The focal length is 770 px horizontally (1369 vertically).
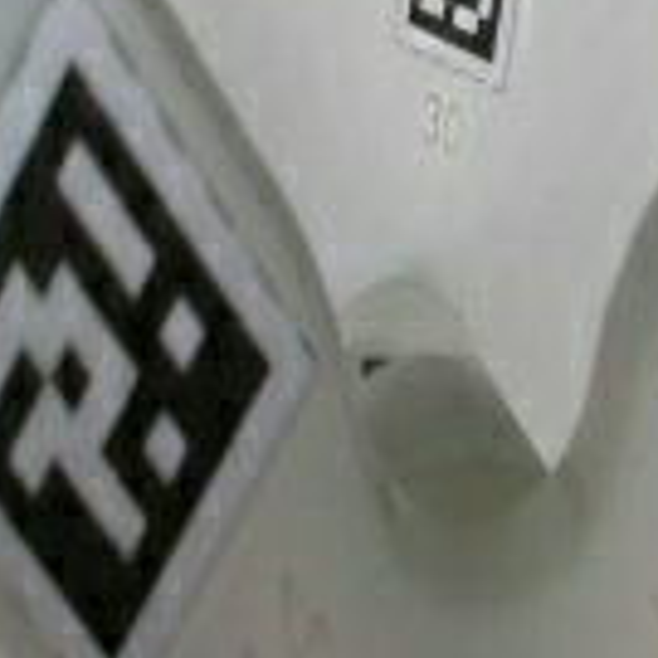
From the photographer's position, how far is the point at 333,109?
6.94 inches

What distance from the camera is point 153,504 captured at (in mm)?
64

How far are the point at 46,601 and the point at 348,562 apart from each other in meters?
0.024

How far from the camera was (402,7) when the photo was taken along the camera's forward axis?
0.575ft

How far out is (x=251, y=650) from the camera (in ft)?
0.217

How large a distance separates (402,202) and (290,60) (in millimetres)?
31

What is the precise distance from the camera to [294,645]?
0.066 metres

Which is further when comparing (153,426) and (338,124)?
(338,124)

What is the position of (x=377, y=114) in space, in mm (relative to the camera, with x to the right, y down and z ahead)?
(11, -28, 177)

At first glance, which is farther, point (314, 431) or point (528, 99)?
point (528, 99)

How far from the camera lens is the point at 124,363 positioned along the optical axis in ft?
0.204

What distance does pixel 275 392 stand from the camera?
2.45 inches

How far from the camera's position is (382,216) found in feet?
0.585

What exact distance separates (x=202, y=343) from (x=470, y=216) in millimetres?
125

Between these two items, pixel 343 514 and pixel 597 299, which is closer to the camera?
pixel 343 514

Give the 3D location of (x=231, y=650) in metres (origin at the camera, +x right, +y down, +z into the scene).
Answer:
(-0.008, 0.015, 0.066)

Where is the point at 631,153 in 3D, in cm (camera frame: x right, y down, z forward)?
(7.2, -2.4, 17.7)

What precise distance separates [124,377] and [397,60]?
123 millimetres

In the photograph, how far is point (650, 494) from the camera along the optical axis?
6.2 centimetres

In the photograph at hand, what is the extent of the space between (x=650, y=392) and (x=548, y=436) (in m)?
0.126
